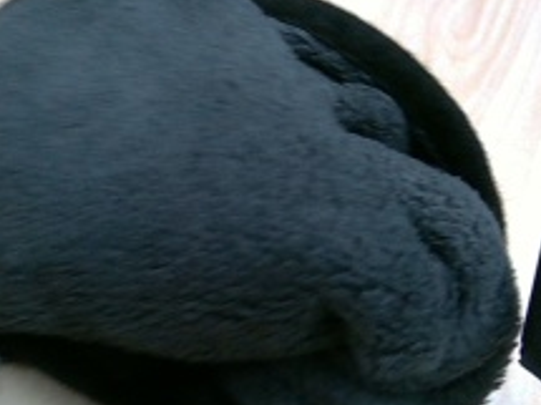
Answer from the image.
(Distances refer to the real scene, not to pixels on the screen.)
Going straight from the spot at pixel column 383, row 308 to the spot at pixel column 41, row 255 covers 6.3 centimetres.
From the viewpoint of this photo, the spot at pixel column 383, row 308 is 9.1 centimetres away.
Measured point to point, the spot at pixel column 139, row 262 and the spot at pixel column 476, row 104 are 15.6 centimetres apart.
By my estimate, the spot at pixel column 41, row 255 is 9.9 centimetres from the camera.
